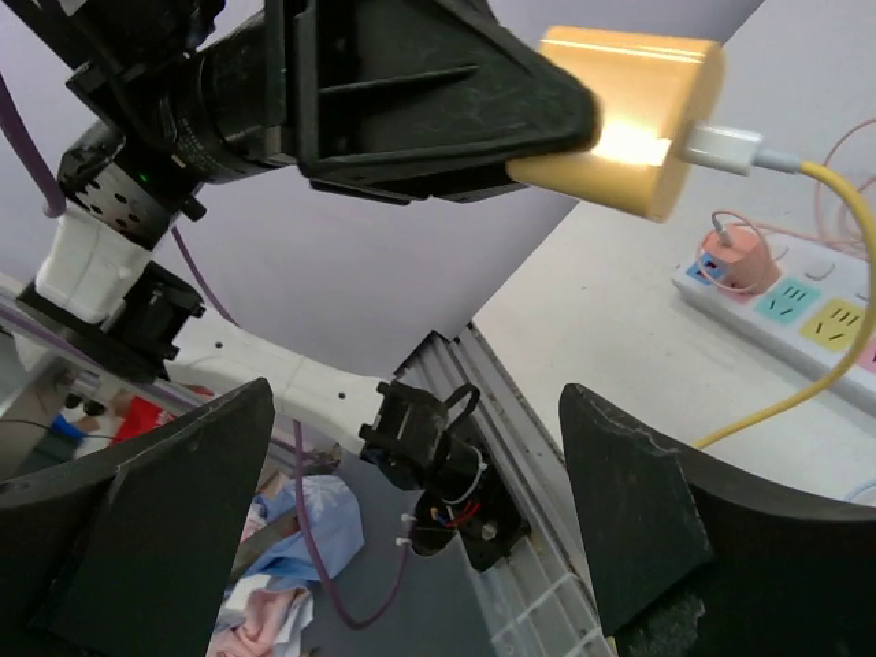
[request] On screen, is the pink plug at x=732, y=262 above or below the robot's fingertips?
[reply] above
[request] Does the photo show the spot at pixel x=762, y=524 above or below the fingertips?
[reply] below
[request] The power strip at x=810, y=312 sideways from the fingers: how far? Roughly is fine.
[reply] right: 264 mm
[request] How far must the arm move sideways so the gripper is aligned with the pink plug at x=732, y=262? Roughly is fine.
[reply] right: 222 mm
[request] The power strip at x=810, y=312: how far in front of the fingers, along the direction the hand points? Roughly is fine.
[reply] about 166 mm
